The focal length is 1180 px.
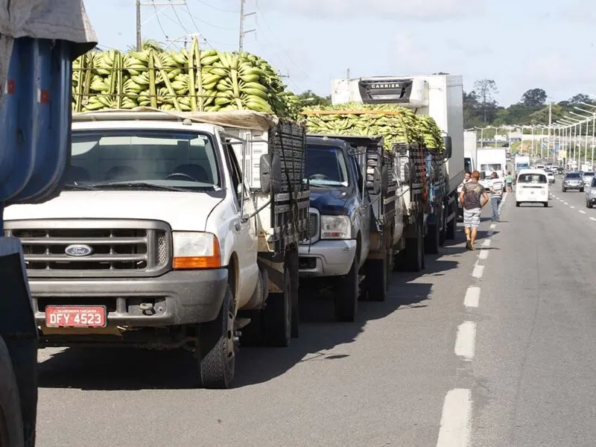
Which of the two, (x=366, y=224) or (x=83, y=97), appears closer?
(x=83, y=97)

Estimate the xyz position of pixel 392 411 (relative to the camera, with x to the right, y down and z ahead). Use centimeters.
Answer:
(62, 123, 773)

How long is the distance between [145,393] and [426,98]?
1795cm

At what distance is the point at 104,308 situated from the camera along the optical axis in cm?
787

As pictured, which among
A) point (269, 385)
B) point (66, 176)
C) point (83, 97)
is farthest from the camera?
point (83, 97)

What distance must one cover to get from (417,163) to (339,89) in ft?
19.9

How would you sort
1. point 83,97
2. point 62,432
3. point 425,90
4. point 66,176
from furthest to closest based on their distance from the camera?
point 425,90
point 83,97
point 62,432
point 66,176

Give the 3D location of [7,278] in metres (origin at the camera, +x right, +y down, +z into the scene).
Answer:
(-1.07, 0.20, 4.35)

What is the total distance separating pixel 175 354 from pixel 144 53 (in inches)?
109

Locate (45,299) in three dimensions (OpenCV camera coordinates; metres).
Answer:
(-1.70, 0.51, 7.97)

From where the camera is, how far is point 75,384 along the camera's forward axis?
346 inches

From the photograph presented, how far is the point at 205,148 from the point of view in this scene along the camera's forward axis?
9.23 meters

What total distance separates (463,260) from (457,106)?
6472 millimetres

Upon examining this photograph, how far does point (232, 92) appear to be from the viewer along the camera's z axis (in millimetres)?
10413

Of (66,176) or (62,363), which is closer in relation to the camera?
(66,176)

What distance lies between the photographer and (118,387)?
8.73 metres

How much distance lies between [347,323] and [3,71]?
8.77m

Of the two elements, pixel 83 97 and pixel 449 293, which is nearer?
pixel 83 97

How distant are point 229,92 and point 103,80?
3.92 feet

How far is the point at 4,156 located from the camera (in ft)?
14.3

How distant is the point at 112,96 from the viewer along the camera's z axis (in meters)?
10.6

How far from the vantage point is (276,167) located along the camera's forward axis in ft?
30.1

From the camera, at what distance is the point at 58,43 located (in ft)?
15.9
